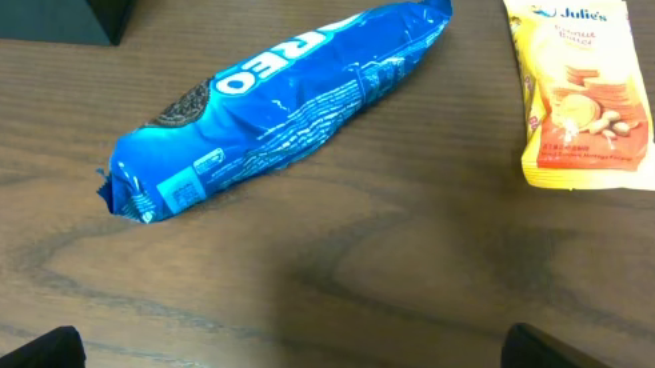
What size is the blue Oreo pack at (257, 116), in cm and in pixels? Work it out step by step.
True size ≈ 17.0 cm
Edges: (99, 192), (444, 27)
Size in pixels = √((444 − 99)² + (192 − 27)²) = 382 px
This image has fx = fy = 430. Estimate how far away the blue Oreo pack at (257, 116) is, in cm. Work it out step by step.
Distance = focal length × true size ÷ size in pixels = 430 × 17.0 ÷ 382 = 19.1 cm
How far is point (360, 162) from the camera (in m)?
0.220
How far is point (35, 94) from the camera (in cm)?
24.8
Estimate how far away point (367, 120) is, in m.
0.229
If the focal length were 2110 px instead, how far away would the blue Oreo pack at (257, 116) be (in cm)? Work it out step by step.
Distance = focal length × true size ÷ size in pixels = 2110 × 17.0 ÷ 382 = 93.9 cm
